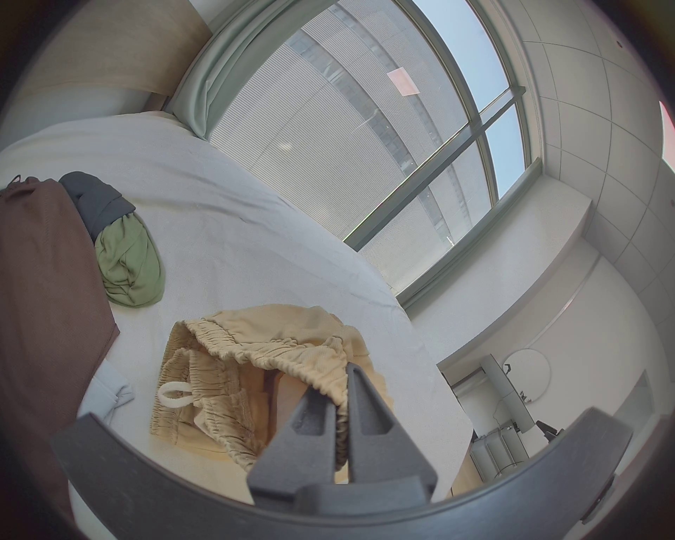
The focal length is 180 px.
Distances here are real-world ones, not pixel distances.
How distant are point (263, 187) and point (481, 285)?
2.136m

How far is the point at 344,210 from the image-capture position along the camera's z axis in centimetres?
140.6

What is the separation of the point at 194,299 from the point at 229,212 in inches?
12.76

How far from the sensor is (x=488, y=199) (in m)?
1.676

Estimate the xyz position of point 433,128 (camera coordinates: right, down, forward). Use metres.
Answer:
(0.775, -1.143, 1.126)

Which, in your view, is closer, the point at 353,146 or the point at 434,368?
the point at 434,368

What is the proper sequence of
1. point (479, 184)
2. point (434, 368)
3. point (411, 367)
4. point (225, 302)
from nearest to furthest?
point (225, 302)
point (411, 367)
point (434, 368)
point (479, 184)

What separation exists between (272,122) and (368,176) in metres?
0.769

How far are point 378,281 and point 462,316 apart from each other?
1119 mm

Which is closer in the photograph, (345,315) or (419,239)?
(345,315)

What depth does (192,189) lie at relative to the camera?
0.384 m

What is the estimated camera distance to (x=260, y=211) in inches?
25.06

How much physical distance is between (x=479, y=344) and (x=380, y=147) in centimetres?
242.1

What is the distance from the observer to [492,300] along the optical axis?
1483 millimetres

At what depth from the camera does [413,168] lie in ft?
4.360

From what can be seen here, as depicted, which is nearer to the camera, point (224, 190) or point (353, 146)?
point (224, 190)

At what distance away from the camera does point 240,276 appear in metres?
0.347

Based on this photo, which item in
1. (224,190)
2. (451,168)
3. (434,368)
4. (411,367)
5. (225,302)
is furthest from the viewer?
(451,168)

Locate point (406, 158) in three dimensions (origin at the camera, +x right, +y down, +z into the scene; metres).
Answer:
(0.557, -0.895, 1.256)

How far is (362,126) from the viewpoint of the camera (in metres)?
1.035

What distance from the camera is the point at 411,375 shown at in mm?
602

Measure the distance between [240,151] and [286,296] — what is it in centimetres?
105.6

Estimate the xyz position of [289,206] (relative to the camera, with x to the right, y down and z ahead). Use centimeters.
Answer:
(-27.3, -36.5, 99.2)
